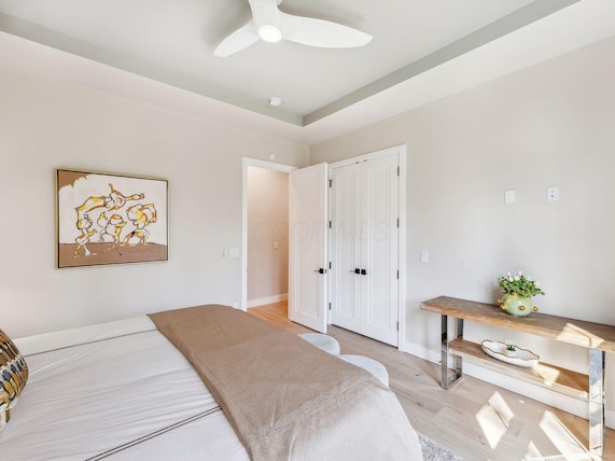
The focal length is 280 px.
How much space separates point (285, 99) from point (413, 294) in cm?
253

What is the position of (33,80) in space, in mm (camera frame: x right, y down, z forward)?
(-2234, -1233, 2377)

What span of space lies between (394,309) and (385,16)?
8.76 feet

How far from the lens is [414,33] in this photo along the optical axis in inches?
78.2

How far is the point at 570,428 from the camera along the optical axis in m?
1.77

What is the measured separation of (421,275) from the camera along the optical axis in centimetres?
282

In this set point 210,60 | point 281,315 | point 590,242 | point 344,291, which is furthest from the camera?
point 281,315

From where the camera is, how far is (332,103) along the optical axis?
10.2 ft

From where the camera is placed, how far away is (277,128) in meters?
3.55

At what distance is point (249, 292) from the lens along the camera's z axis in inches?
194

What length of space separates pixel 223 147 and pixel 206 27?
1.49 meters

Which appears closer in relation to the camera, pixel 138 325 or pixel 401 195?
pixel 138 325

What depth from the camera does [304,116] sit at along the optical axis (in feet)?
11.5

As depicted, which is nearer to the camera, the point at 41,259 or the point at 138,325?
the point at 138,325

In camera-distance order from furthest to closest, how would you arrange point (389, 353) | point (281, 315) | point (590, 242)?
point (281, 315)
point (389, 353)
point (590, 242)

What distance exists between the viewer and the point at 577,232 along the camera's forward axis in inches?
74.6

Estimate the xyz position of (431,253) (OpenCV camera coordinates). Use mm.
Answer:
(1260, 234, 2738)

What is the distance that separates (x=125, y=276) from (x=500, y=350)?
11.1 ft

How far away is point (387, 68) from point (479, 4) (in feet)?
2.64

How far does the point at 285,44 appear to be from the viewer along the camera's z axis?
7.13 ft

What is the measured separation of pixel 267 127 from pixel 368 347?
291 cm

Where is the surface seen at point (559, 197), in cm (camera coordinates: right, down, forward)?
(188, -25, 197)

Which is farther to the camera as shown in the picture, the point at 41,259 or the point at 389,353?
the point at 389,353
